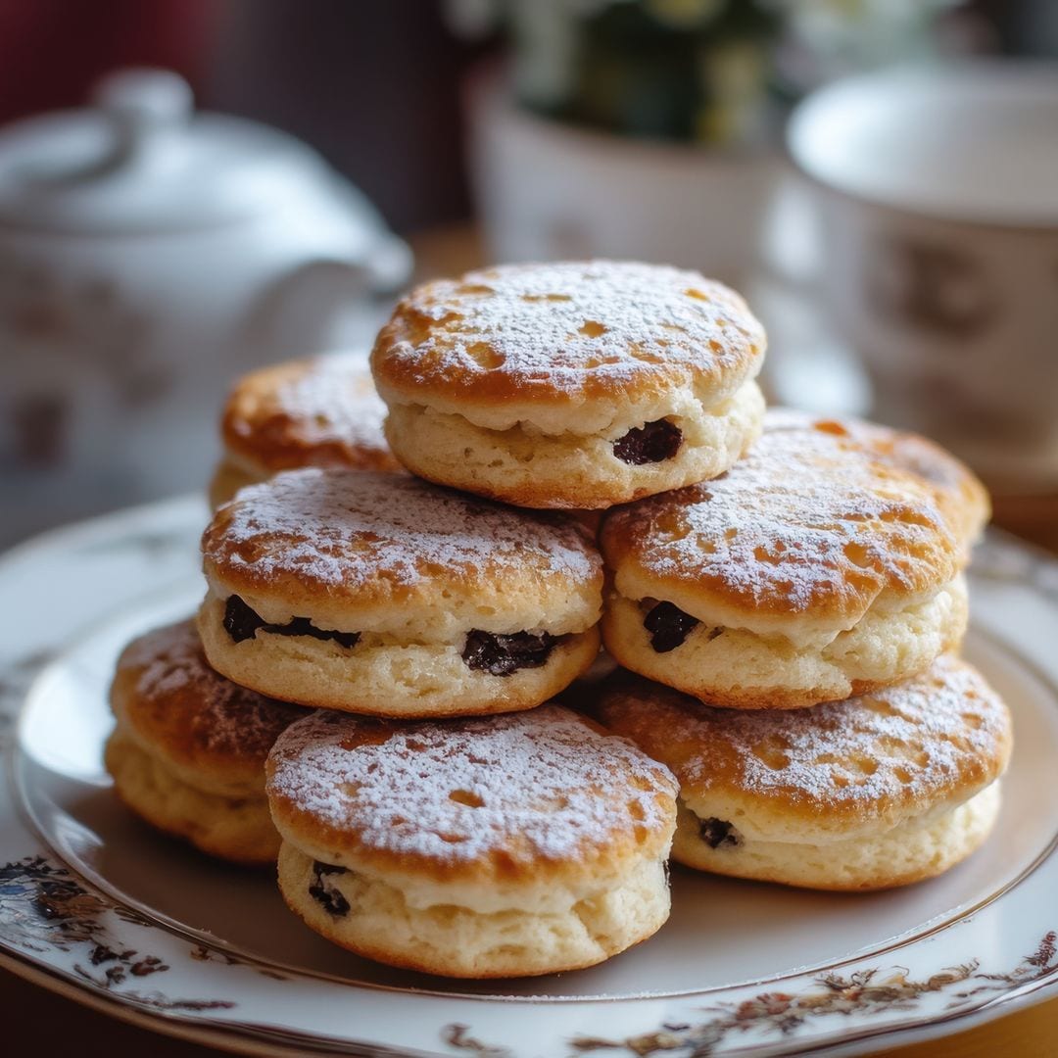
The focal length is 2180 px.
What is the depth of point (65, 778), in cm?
47.3
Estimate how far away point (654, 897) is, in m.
0.422
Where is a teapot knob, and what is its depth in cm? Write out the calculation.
Position in the image: (142, 107)
Edge pixels: (114, 127), (183, 79)
Size in pixels = sqrt((183 - 114)^2 + (127 - 79)^2) = 84 px
True size ≈ 2.4 cm
Distance from the camera = focal length * true size / size in pixels = 2180 * 2.4 / 84 = 62.3 cm
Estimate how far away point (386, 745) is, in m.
0.427
